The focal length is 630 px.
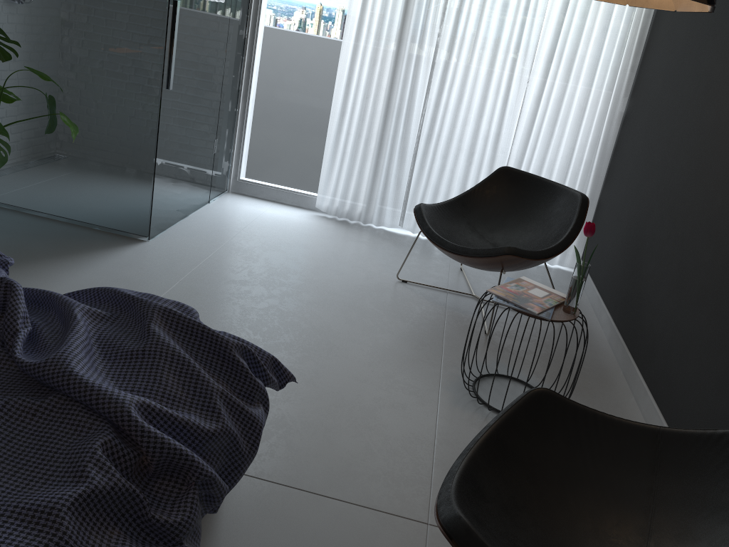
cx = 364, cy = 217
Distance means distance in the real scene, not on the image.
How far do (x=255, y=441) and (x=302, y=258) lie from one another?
2267mm

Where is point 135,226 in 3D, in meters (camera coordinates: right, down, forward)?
(-1.25, 0.05, 3.42)

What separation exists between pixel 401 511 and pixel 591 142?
2.90 metres

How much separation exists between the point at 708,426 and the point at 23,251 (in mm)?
2999

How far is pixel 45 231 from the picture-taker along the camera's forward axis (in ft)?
10.9

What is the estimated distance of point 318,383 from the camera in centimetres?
241

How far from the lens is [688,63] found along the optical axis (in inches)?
119

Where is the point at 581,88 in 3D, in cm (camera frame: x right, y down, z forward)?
(137, -81, 398)

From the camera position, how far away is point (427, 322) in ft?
10.2

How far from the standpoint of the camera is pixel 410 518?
6.00ft

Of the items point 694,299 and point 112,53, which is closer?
point 694,299

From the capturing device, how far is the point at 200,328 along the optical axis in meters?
1.41

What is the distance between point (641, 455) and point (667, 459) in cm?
6

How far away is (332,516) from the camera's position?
178 cm

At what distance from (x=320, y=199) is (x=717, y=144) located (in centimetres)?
257

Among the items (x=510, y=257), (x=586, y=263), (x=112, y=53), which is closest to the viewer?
(x=586, y=263)

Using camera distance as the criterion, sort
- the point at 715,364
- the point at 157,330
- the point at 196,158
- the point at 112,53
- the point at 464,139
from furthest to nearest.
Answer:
1. the point at 464,139
2. the point at 196,158
3. the point at 112,53
4. the point at 715,364
5. the point at 157,330

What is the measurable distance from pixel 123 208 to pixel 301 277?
1.04m

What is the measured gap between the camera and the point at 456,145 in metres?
4.17

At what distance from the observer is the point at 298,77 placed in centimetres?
433

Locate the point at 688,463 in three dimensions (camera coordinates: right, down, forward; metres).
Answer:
(0.81, 0.62, 1.58)

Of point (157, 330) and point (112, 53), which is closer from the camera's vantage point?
point (157, 330)

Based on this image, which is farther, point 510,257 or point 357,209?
point 357,209
